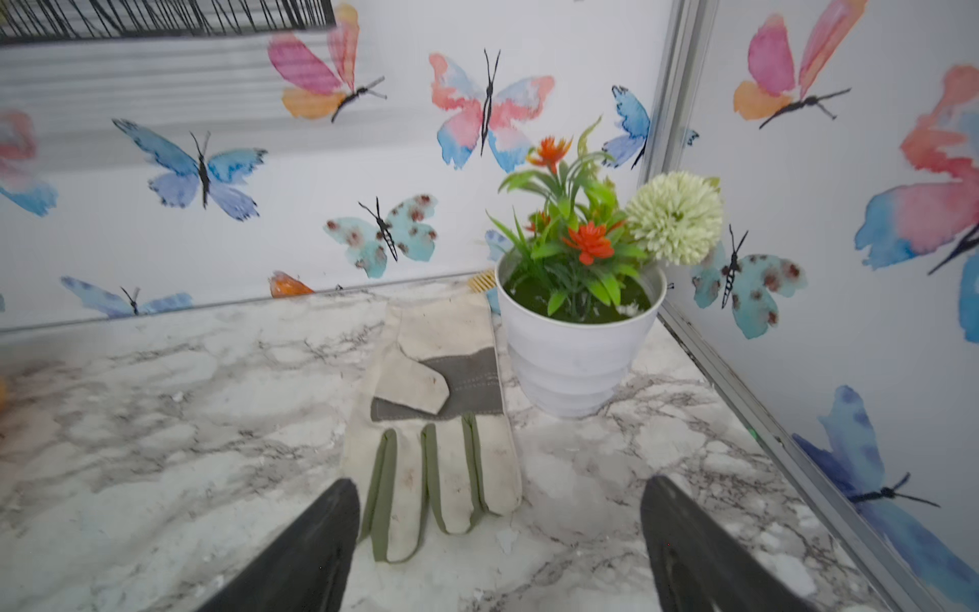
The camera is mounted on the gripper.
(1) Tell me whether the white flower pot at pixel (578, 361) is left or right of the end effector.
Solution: Right, that's it.
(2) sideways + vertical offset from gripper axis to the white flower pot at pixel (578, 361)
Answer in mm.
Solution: The gripper should go 62 mm right and 59 mm down.
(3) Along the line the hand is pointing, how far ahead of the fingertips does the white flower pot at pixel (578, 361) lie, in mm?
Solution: 145 mm forward.
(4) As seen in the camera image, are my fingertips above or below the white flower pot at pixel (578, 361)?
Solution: The fingertips appear below the white flower pot at pixel (578, 361) in the camera image.
